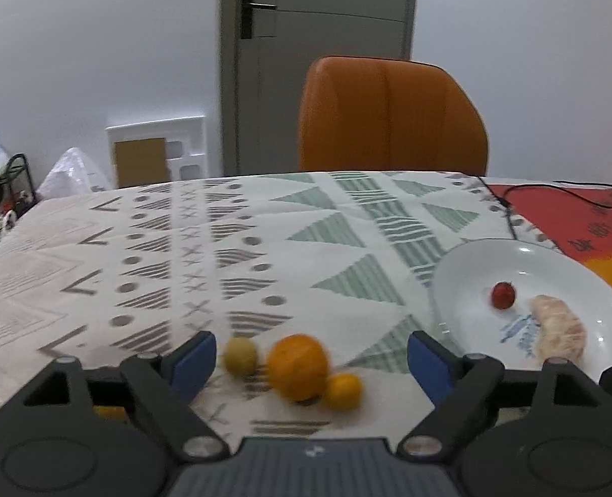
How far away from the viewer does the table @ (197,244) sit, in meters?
0.371
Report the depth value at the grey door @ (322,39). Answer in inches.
58.1
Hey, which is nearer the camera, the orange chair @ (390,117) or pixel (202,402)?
pixel (202,402)
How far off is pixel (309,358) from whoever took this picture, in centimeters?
22.0
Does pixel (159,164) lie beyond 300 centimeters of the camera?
no
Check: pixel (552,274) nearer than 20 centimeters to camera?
no
